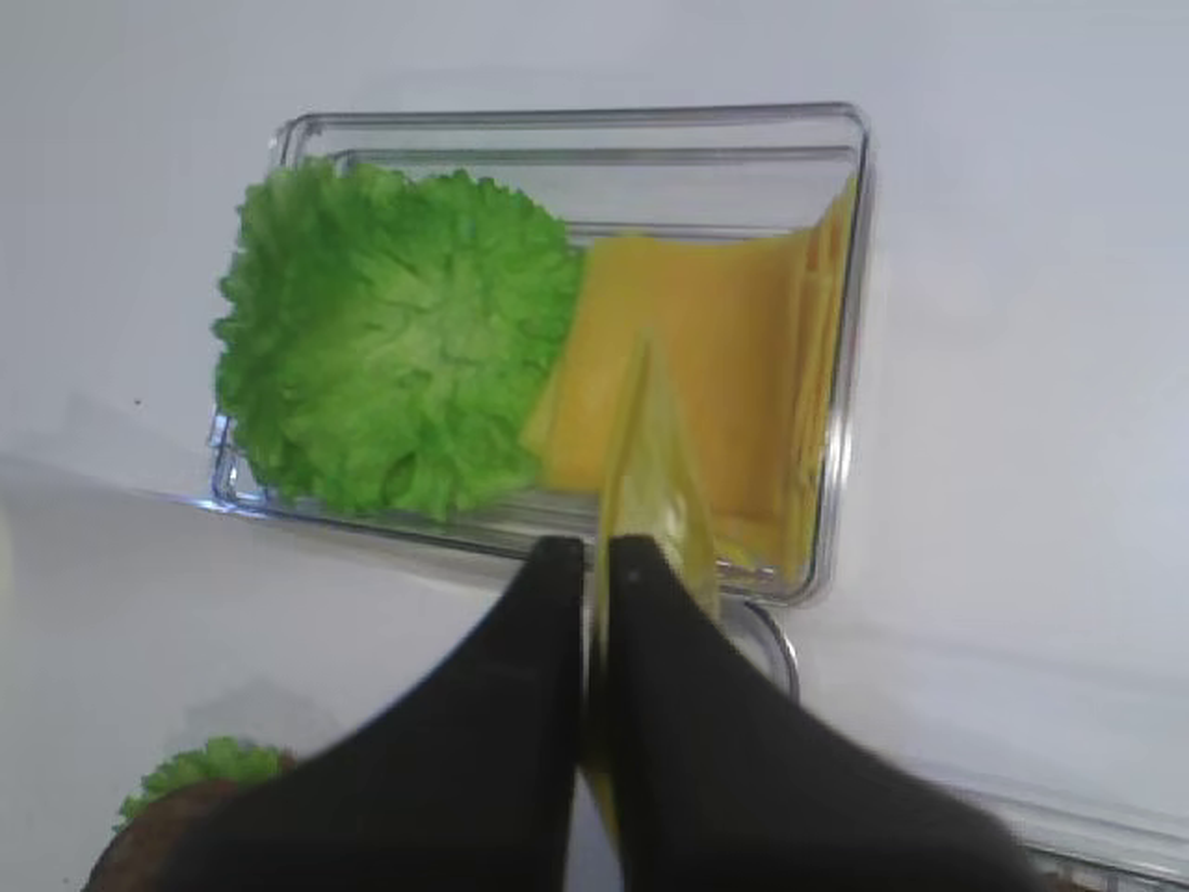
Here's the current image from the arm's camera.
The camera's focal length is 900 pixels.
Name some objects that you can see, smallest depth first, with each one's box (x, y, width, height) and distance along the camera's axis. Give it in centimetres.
1. green lettuce: [214, 160, 367, 358], 31.3 cm
2. green lettuce: [115, 738, 171, 95], 31.6 cm
3. clear plastic tray: [212, 104, 656, 500], 31.9 cm

